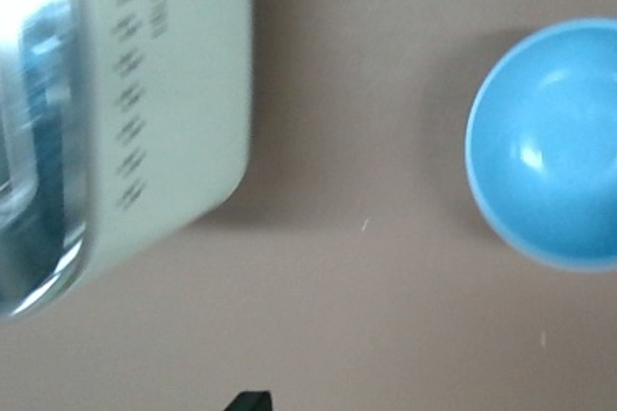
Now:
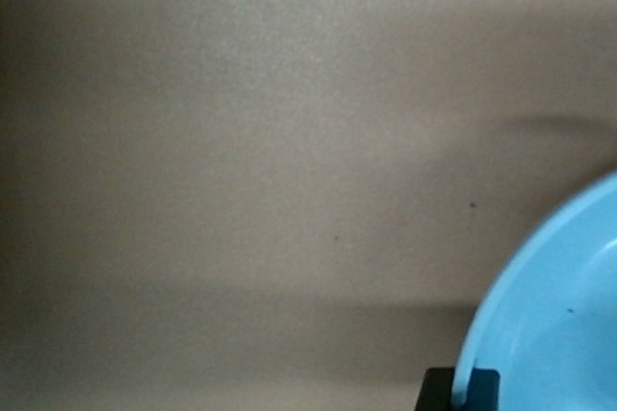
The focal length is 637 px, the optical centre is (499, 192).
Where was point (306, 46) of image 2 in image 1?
[412, 3]
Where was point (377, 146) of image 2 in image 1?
[444, 48]
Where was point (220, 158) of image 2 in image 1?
[373, 55]
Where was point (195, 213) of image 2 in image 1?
[361, 82]
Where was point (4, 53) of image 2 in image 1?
[279, 10]
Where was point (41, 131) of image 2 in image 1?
[293, 46]
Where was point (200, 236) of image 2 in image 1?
[363, 93]
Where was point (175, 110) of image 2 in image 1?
[353, 34]
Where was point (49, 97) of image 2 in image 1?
[298, 30]
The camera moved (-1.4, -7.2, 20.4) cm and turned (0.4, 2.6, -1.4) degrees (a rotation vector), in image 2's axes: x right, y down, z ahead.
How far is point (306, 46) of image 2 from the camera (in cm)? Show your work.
Match in image 1: (412, 3)
Lens distortion: small
With the camera's turn undone = (412, 3) rotated by (-0.4, -2.6, 1.4) degrees = (387, 4)
Disparity in x = 387 − 306 = 81 px
Pixels from centre = 387 − 499 = -112 px
Depth = (focal length × move right − pixels from centre × move ahead) ÷ disparity = (637 × (-1.4) − (-112) × 20.4) ÷ 81 = (-891.8 − (-2284.8)) ÷ 81 = 1393 ÷ 81 = 17.2 cm
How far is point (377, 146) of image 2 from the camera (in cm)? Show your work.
Match in image 1: (444, 48)
Lens distortion: small
With the camera's turn undone = (444, 48) rotated by (-0.4, -2.6, 1.4) degrees = (418, 50)
Disparity in y = 50 − 146 = -96 px
Pixels from centre = 50 − 192 = -142 px
Depth = (focal length × move down − pixels from centre × move ahead) ÷ disparity = (637 × (-7.2) − (-142) × 20.4) ÷ (-96) = (-4586.4 − (-2896.8)) ÷ (-96) = -1689.6 ÷ (-96) = 17.6 cm
